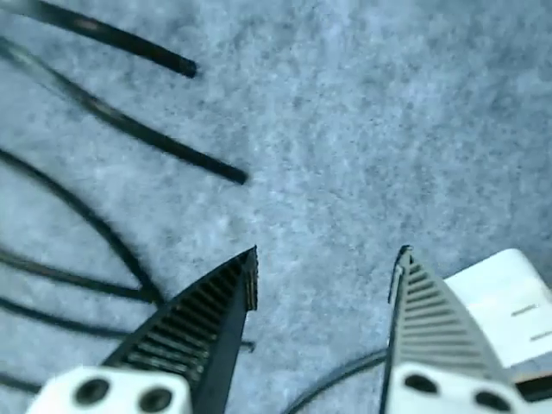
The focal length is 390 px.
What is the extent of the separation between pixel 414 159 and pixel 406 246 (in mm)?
30

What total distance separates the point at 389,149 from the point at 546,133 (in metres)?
0.04

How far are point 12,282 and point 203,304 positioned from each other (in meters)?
0.11

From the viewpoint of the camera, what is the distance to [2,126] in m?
0.14

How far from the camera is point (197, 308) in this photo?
100 millimetres

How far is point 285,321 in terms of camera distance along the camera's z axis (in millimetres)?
154

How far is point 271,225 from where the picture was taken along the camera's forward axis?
5.44 inches

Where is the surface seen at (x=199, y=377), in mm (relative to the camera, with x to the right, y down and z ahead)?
(-16, 36, 81)

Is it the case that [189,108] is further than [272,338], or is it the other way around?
[272,338]

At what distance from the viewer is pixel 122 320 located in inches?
6.45

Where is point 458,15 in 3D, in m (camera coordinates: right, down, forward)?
(0.049, -0.052, 0.106)

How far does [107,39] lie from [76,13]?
0.033 feet

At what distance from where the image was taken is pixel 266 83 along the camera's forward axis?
11.9 centimetres

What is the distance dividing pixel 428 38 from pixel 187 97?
73mm

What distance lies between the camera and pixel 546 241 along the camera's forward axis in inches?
5.06

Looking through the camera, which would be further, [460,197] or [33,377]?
[33,377]

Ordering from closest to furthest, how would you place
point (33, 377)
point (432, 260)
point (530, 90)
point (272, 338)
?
point (530, 90)
point (432, 260)
point (272, 338)
point (33, 377)

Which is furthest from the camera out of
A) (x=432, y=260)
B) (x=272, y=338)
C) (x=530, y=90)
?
(x=272, y=338)

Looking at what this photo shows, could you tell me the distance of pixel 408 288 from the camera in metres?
0.10

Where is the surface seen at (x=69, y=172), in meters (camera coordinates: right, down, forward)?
(-0.074, -0.012, 0.139)

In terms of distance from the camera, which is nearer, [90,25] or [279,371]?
[90,25]

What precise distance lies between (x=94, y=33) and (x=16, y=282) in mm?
110

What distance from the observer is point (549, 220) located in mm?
126
